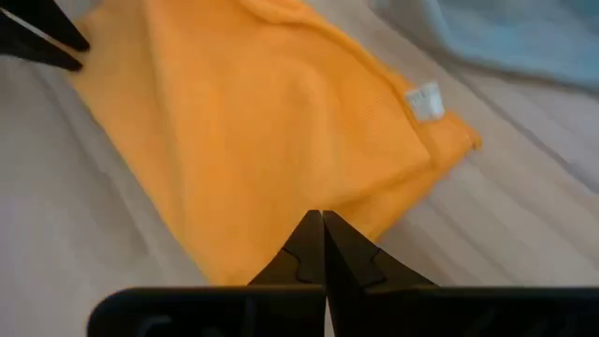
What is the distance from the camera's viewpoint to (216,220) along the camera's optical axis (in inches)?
7.30

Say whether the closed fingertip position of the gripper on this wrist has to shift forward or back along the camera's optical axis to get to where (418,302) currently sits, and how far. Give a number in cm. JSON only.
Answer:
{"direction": "back", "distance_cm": 6.9}

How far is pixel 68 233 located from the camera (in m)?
0.219

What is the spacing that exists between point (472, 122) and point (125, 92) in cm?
24.9

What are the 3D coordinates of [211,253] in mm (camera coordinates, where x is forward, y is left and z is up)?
(180, 51, -49)

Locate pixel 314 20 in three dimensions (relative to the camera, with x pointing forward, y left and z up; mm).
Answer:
(207, -12, 103)

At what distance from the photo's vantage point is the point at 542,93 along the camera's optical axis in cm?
19.6

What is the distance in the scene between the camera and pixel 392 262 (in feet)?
0.225

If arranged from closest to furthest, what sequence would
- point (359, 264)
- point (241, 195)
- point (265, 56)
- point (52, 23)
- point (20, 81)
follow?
point (359, 264)
point (241, 195)
point (265, 56)
point (52, 23)
point (20, 81)

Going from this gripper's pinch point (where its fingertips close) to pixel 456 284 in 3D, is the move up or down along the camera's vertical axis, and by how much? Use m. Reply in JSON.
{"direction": "down", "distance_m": 0.049}

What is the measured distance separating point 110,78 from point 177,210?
12.6 centimetres

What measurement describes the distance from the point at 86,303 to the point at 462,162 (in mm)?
268

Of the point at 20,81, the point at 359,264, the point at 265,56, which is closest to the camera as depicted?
the point at 359,264

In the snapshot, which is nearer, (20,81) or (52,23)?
(52,23)

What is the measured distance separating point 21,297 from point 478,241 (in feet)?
1.011

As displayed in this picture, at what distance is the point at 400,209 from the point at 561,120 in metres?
0.122

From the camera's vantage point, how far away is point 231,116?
0.666 feet

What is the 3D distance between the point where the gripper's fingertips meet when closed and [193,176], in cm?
11.3

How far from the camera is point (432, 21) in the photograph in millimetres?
195

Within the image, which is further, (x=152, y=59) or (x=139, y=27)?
(x=139, y=27)

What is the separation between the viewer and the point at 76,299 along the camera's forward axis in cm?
20.6

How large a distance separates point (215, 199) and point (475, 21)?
0.199m

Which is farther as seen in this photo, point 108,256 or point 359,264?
point 108,256

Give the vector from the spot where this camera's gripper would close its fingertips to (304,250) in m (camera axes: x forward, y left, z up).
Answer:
(-0.035, 0.009, -0.001)

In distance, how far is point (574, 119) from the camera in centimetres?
19.2

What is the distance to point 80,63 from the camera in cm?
24.6

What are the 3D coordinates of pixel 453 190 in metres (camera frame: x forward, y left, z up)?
(0.192, -0.100, -0.012)
